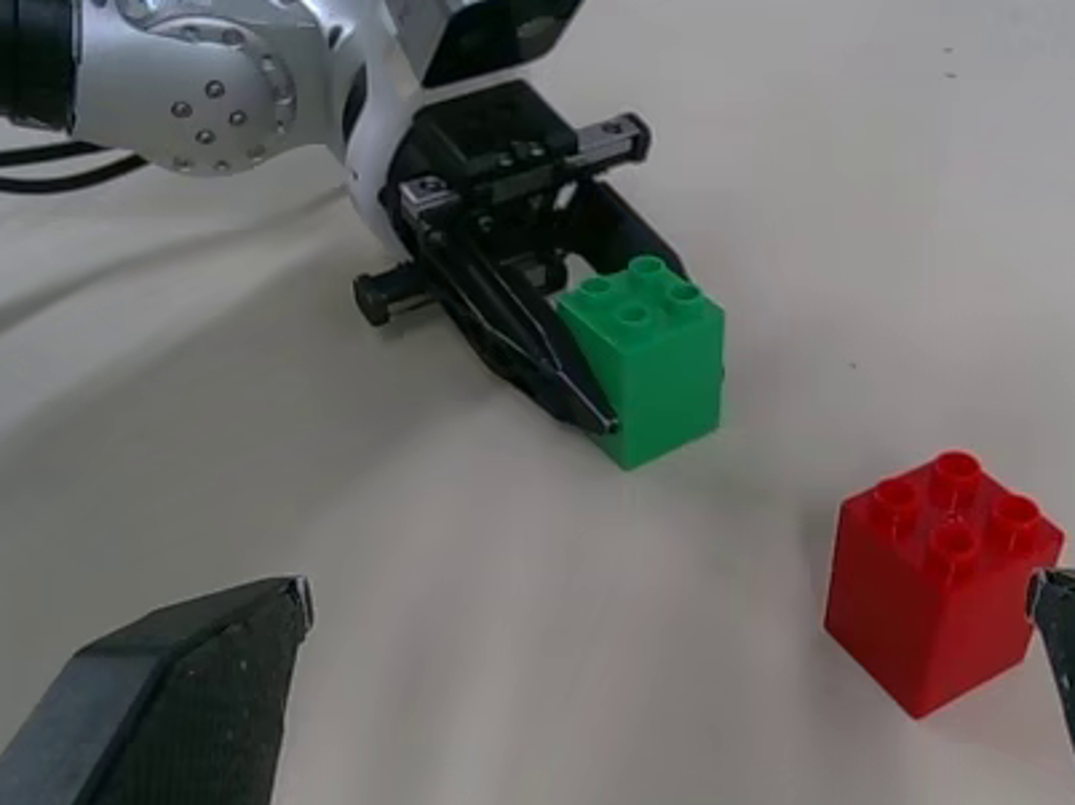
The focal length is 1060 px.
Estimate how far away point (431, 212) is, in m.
0.285
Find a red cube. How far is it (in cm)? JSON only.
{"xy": [939, 579], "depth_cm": 19.4}
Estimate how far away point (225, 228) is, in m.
0.375
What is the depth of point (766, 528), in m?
0.258
